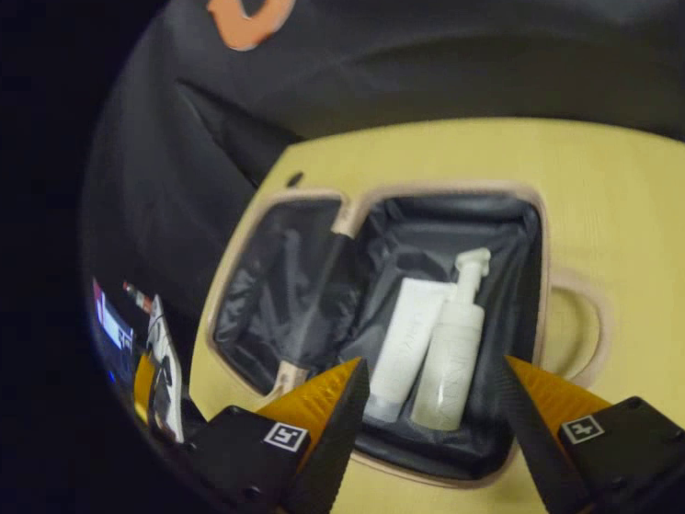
Operator: camera to the spot at (x=296, y=81) distance pls
I need it in millimeters. Reply in plain English.
Robot: About 550 millimeters from the camera.
Operator: distance from the spot at (x=296, y=81) to the spot at (x=173, y=214) in millimeters? Reply in plain English.
Robot: Approximately 609 millimeters.
Operator: What's the difference between how far the spot at (x=173, y=214) is and how far the spot at (x=604, y=427) is from the camera in millimeters? Reply in plain English.
Robot: Something like 820 millimeters.
Operator: I want to know how far the spot at (x=307, y=428) is from the camera. I need it in millimeters. Reply in plain English.
Robot: About 87 millimeters.
Operator: Quick one: depth of the spot at (x=337, y=398) in millimeters? Reply in plain English.
Robot: It's 110 millimeters away.
Operator: What is the depth value of the spot at (x=288, y=54) in millimeters? Reply in plain English.
Robot: Roughly 486 millimeters.
Operator: Give the depth of the spot at (x=589, y=425) relative to the camera. I need it in millimeters. Reply in plain English.
Robot: Maybe 53 millimeters.
Operator: Please compute the straight-line distance between the spot at (x=288, y=54) and the spot at (x=307, y=428). I need it in millimeters. Reply in plain English.
Robot: It comes to 673 millimeters.
